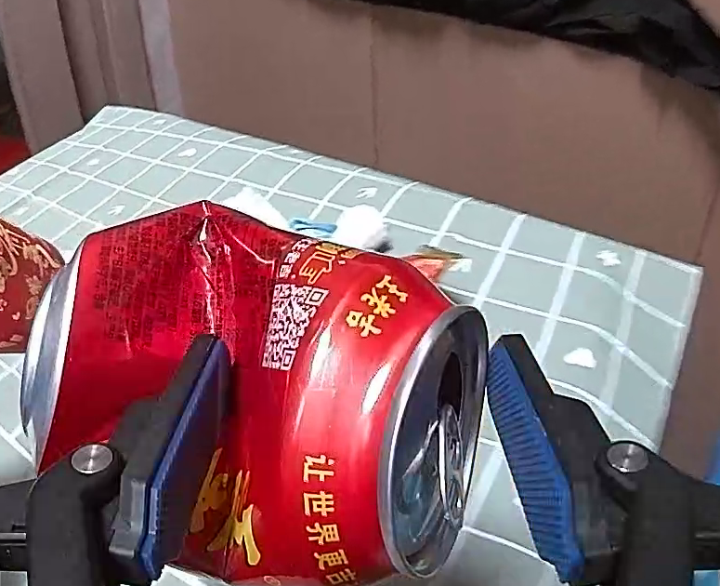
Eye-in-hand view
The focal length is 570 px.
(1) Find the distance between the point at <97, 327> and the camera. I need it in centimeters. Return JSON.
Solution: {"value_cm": 10.2}
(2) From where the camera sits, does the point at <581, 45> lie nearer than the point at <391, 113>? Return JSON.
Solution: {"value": true}
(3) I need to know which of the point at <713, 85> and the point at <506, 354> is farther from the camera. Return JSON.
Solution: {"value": "point at <713, 85>"}
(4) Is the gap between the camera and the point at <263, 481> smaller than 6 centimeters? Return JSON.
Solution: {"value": false}
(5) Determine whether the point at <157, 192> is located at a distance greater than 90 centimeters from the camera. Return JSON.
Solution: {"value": false}
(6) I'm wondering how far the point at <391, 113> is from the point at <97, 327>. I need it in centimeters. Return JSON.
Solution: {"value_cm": 63.5}
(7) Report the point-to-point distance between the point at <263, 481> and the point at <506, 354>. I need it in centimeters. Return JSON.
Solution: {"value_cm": 5.2}
